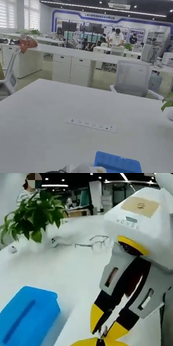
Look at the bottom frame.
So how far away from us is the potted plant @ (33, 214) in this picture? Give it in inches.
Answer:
20.4
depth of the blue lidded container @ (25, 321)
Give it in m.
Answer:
0.258
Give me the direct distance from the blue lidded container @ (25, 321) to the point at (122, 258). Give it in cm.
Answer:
28.1
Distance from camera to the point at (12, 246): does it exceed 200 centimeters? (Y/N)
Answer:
N
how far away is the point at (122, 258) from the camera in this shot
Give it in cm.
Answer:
14.1
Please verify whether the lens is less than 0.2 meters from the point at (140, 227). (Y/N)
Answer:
Y
